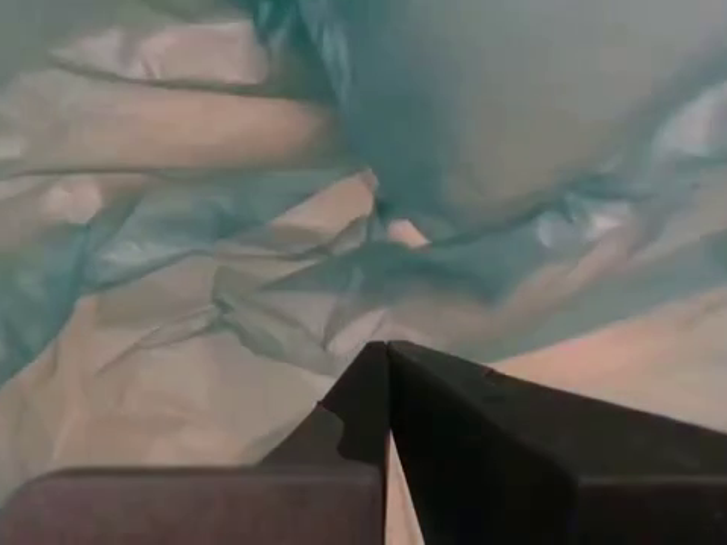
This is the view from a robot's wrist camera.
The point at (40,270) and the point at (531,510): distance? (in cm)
28.1 cm
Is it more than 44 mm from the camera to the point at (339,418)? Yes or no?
Yes
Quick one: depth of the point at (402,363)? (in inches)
3.6 in
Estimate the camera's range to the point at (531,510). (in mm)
35 mm
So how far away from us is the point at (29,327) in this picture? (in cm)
24.9 cm
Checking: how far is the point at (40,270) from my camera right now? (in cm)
24.8 cm
